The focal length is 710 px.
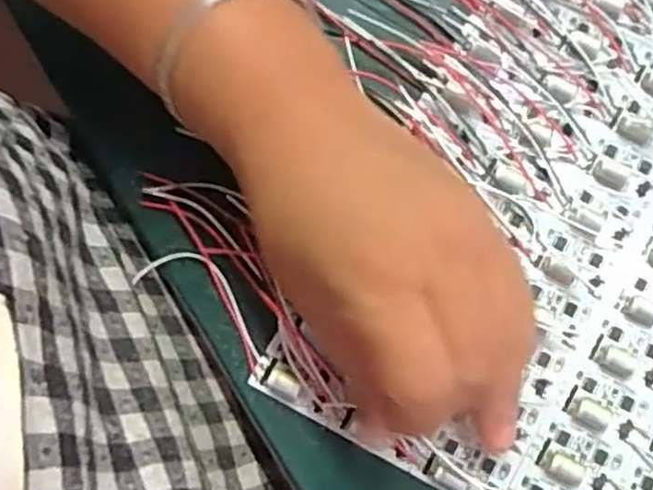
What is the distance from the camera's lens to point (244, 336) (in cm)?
28.0

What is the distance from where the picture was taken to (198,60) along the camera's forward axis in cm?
24.3

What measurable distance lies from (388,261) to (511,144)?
4.32 inches

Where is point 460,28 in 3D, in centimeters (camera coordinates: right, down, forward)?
(5.8, -9.0, 30.5)

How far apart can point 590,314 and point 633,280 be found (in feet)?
0.071

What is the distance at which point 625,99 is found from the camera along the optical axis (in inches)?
11.09

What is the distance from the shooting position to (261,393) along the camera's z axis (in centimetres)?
27.1

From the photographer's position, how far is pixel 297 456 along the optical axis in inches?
10.29

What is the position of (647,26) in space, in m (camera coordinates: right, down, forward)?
(0.135, -0.092, 0.291)

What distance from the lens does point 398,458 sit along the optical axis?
0.832 feet

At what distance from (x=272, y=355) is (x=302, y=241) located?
0.230 feet

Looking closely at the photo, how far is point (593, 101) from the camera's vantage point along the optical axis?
0.929 ft

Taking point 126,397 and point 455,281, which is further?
point 126,397

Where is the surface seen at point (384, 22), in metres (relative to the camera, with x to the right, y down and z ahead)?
(0.027, -0.091, 0.310)

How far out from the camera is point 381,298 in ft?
0.657

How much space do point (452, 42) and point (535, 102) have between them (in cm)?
4.4

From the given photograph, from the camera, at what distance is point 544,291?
10.35 inches

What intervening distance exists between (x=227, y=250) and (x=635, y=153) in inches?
6.45

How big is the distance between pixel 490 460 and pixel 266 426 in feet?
0.275
